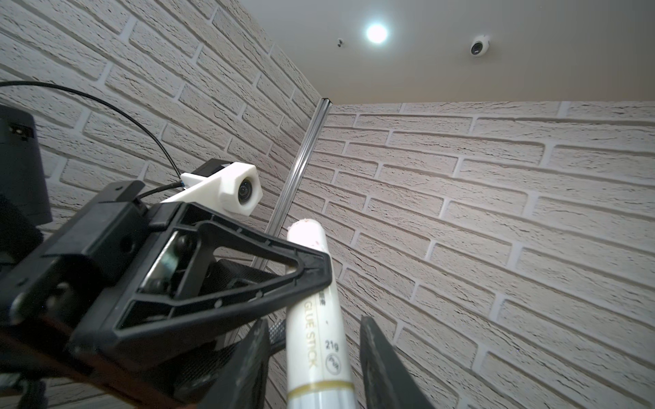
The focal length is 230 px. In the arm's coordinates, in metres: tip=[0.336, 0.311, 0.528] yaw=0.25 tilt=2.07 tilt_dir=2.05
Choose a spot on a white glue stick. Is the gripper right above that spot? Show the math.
White glue stick: pixel (319, 375)
Going straight down, the gripper lands at: (317, 331)
Offset right in the image ≈ 0.004 m
Offset up in the image ≈ -0.012 m
Image right, in the arm's axes = (cos(yaw), sin(yaw)) = (cos(0.25), sin(0.25)) = (0.969, 0.247)
Image up, in the arm's axes = (-sin(yaw), cos(yaw)) = (-0.247, 0.969)
Move = offset right × image right + offset up × image up = 0.004 × (0.969, 0.247) + (-0.012) × (-0.247, 0.969) = (0.007, -0.011) m
New position = tip + move = (0.336, 0.311) + (0.007, -0.011) = (0.343, 0.300) m
Distance to move = √(0.007² + (-0.011)²) = 0.013 m
Lined up (within 0.02 m)? 0.013 < 0.02, so yes
